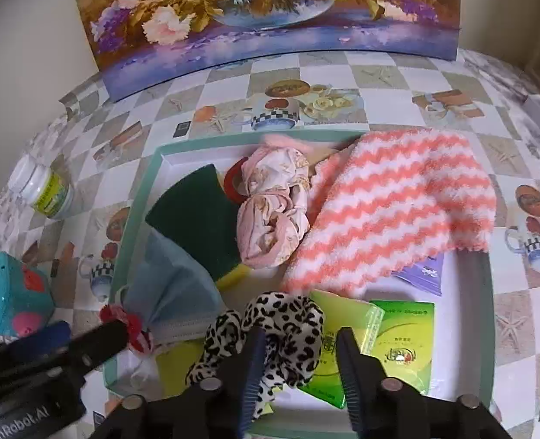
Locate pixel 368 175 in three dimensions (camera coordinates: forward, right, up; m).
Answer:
(0.179, 0.069, 0.033)

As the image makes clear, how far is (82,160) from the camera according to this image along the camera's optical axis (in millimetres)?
345

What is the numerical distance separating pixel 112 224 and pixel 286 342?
0.244 metres

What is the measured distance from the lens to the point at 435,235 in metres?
0.161

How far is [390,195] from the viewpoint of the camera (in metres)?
0.178

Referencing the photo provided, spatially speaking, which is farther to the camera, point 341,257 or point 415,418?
point 341,257

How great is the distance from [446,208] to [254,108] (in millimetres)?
227

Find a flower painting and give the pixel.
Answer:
[271,15]

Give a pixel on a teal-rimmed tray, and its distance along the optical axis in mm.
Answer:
[137, 214], 229 mm

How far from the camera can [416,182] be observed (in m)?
0.178

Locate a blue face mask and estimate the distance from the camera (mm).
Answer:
(176, 292), 155 mm

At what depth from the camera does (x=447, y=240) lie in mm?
163

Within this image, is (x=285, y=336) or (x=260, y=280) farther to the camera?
(x=260, y=280)

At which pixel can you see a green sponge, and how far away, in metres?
[194,219], 0.200 metres

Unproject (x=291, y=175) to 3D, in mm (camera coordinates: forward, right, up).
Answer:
(181, 15, 31)

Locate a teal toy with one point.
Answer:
(12,301)

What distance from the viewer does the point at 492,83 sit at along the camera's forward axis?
0.267 m

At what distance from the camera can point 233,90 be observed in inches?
12.61

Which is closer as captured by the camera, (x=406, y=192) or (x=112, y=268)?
(x=406, y=192)

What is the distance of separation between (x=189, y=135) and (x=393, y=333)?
288 millimetres

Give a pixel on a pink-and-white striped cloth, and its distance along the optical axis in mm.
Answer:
[388,214], 175 mm

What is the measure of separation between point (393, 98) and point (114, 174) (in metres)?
0.354

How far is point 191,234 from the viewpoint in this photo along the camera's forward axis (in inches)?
7.63
